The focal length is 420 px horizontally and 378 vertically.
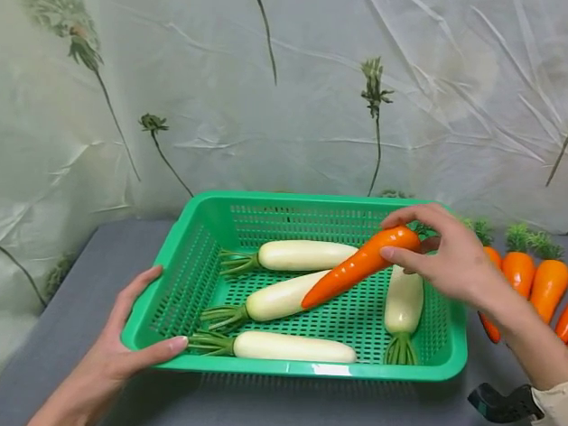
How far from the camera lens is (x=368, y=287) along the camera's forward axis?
56.8 centimetres

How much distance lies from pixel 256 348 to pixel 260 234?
0.195m

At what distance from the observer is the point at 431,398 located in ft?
1.475

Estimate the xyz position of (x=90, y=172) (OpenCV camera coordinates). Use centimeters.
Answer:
(-27.1, -6.2, 70.1)

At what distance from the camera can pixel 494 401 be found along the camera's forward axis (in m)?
0.337

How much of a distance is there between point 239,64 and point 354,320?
1.234 feet

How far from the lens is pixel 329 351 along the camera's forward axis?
47.0 centimetres

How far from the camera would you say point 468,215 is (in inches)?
24.08

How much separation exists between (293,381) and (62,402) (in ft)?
0.722

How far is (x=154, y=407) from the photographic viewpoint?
1.640 ft

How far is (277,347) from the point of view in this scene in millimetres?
485

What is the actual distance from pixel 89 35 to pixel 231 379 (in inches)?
18.30

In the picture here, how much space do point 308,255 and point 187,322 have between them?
17.8 cm

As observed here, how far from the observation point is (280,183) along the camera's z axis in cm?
69.3

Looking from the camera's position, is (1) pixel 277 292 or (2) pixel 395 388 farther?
(1) pixel 277 292

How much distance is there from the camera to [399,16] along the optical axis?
18.17 inches

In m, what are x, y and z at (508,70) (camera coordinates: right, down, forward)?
(0.261, -0.188, 0.473)

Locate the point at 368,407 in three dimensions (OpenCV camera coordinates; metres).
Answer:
(0.094, 0.250, 0.459)

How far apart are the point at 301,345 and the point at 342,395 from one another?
0.082 meters
